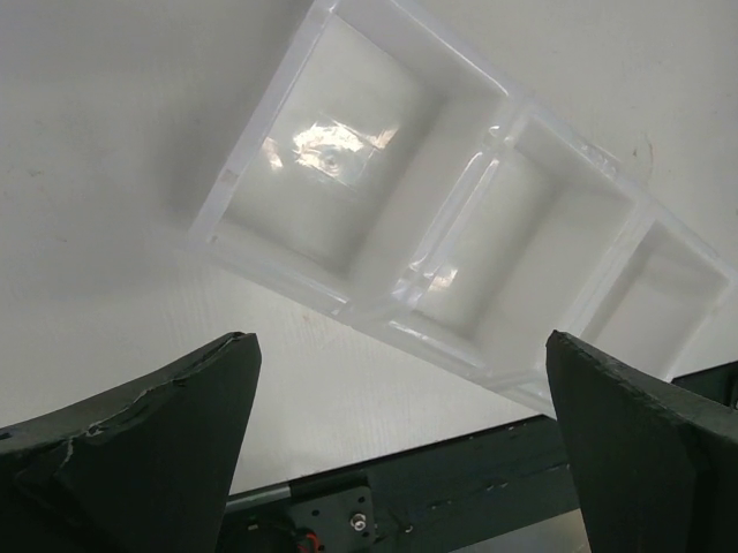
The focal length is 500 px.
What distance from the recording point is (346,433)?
1.370ft

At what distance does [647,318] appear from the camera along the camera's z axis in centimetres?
40.6

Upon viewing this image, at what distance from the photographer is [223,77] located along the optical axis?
0.311 meters

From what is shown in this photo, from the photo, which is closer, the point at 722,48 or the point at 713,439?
the point at 713,439

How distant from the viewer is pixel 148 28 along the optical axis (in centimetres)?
29.9

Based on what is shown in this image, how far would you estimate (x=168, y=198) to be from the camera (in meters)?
0.322

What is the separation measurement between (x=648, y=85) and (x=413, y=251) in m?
0.266

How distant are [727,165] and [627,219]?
0.654 feet

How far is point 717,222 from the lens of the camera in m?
0.446

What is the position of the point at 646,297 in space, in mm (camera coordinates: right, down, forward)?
(243, 19, 415)

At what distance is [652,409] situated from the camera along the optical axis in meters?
0.081

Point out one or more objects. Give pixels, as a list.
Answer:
- clear three-compartment tray (465, 207)

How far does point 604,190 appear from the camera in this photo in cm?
32.8

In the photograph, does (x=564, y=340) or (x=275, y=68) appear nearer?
(x=564, y=340)

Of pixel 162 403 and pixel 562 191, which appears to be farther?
pixel 562 191

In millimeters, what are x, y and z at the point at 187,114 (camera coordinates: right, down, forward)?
(-110, -99, 311)

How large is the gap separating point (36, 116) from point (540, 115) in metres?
0.289

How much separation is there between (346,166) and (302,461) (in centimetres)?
24.7
